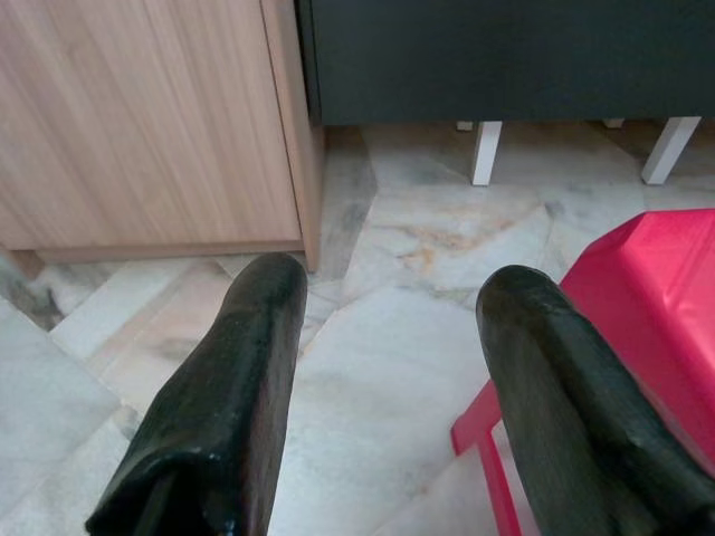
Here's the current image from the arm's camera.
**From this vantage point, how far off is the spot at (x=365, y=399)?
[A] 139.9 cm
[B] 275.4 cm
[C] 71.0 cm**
[C]

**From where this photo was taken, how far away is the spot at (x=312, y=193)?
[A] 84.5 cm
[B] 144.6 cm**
[A]

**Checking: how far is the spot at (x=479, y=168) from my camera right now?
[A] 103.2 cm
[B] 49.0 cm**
[A]

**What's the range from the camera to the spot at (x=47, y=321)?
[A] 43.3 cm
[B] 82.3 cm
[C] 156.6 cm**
[B]

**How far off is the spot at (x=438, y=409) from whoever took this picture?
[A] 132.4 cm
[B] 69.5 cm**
[B]

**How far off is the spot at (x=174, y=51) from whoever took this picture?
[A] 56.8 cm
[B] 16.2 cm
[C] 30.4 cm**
[A]

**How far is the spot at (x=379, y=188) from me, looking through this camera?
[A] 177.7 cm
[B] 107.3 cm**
[B]

